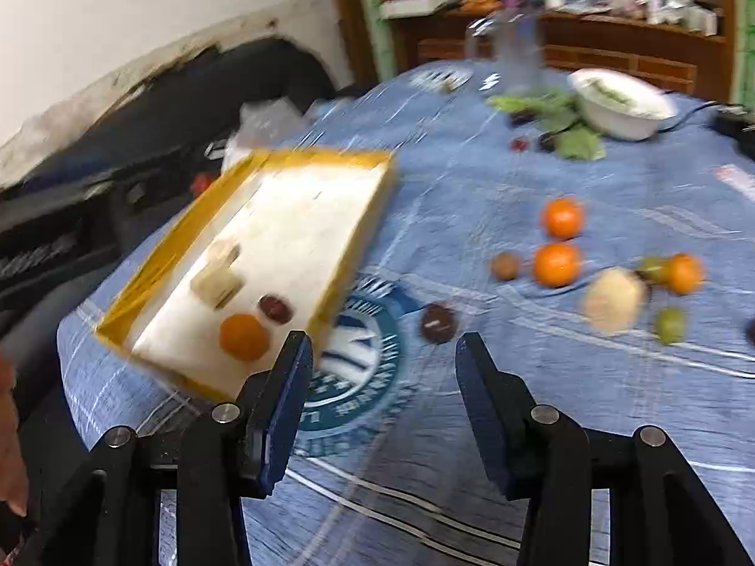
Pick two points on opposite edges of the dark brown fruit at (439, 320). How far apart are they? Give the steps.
Real size ≈ 2.6 cm
Endpoints: (433, 343), (444, 305)
Size in the image = √((444 − 433)² + (343 − 305)²) = 40 px
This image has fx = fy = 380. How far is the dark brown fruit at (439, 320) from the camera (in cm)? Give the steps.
Depth = focal length × real size ÷ size in the image = 380 × 2.6 ÷ 40 = 24.7 cm
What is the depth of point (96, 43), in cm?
86.2
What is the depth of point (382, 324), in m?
0.263
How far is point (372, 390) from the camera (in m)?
0.224
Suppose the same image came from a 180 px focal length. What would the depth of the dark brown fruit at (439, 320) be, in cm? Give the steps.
Depth = focal length × real size ÷ size in the image = 180 × 2.6 ÷ 40 = 11.7 cm
